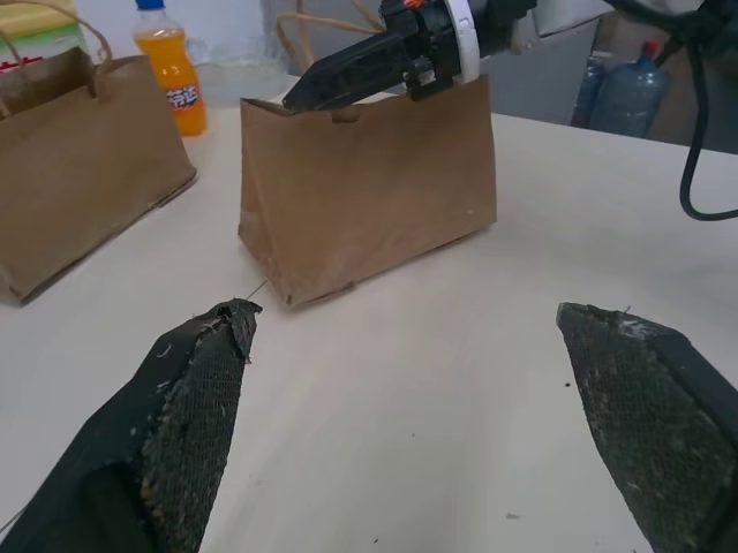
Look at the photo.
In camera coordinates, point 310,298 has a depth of 0.326 m.
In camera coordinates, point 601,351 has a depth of 0.085 m.
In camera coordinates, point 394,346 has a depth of 0.309 m.
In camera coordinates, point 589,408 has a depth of 0.090 m.
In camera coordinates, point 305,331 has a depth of 0.321 m.
